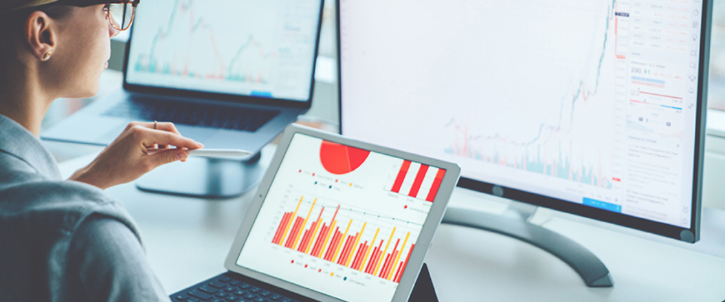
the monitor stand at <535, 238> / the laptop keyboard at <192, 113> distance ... 547 mm
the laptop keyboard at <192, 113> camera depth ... 1410 mm
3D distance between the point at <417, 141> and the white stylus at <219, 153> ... 266 mm
